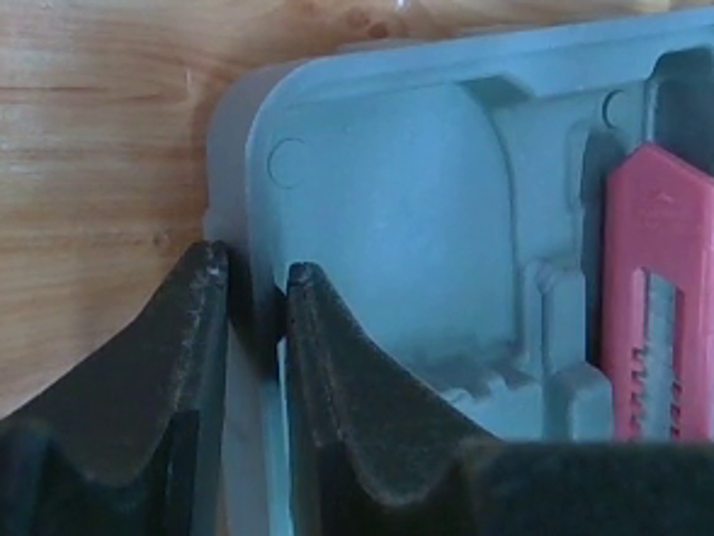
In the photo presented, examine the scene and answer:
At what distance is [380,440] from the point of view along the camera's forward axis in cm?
8.0

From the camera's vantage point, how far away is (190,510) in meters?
0.079

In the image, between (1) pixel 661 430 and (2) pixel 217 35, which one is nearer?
(2) pixel 217 35

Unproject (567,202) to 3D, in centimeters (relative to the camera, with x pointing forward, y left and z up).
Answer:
(20.0, -4.3, 1.4)

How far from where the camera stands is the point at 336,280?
172 millimetres

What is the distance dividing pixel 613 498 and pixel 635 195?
0.173 meters

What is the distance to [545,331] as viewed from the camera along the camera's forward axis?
202 mm

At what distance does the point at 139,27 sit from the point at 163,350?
0.212ft

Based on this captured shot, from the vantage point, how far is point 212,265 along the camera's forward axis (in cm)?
13.6

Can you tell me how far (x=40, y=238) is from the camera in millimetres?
143

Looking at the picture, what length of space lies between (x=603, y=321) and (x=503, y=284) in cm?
2.8

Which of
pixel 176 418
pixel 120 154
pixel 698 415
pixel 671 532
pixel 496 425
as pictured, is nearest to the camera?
pixel 671 532

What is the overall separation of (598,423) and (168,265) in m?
0.100

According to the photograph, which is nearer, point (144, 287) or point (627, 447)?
point (627, 447)

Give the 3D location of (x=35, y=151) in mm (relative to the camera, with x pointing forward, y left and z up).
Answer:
(139, 49, 18)

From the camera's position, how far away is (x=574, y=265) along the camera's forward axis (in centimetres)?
20.5

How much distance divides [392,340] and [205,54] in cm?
6.5

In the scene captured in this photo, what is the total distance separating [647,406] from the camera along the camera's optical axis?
21.0 centimetres

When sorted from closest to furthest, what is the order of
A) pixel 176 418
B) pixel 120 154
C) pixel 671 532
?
pixel 671 532 < pixel 176 418 < pixel 120 154

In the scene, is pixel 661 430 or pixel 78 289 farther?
pixel 661 430

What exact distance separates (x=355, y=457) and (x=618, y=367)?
0.146 metres

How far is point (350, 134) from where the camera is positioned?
0.546 ft

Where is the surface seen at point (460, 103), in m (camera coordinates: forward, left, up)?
(0.178, -0.019, 0.031)
